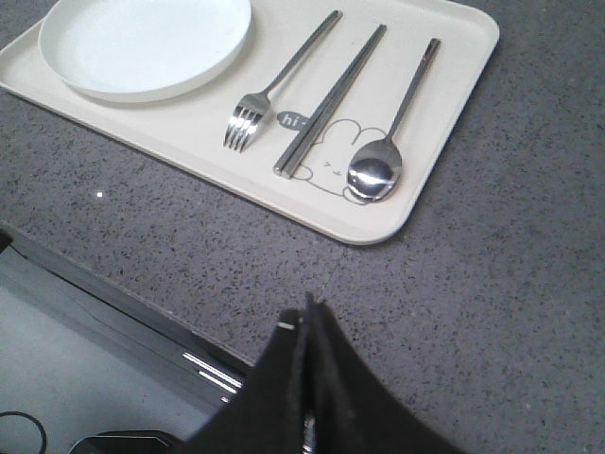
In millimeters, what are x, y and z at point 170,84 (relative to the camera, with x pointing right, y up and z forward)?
(-100, 102, 362)

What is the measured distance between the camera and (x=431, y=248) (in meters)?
0.30

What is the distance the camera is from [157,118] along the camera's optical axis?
0.37 m

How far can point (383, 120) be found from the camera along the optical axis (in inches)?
14.39

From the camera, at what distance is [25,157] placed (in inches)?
14.04

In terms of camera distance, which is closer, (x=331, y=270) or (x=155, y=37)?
(x=331, y=270)

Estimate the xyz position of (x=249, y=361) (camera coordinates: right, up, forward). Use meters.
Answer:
(-0.029, -0.084, 0.268)

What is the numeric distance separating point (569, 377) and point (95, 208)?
1.036 ft

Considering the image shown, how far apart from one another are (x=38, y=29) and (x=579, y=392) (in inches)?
19.76

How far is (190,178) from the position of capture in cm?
34.2

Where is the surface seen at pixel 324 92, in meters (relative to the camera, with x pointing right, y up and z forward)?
(0.021, 0.102, 0.384)

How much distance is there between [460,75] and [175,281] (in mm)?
280

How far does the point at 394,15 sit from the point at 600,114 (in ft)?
0.63

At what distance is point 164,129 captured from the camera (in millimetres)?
366

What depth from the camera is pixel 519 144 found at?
348mm

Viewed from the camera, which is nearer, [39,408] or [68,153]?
[68,153]

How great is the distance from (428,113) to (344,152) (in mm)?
77

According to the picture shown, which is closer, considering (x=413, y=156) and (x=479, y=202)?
(x=479, y=202)

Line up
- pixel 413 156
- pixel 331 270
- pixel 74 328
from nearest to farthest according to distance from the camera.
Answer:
pixel 331 270 → pixel 413 156 → pixel 74 328

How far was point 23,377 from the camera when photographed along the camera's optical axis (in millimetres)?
1047

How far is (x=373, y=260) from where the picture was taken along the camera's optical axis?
0.989ft

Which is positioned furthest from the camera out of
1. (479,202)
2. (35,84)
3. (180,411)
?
(180,411)

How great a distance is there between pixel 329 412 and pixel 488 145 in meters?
0.32
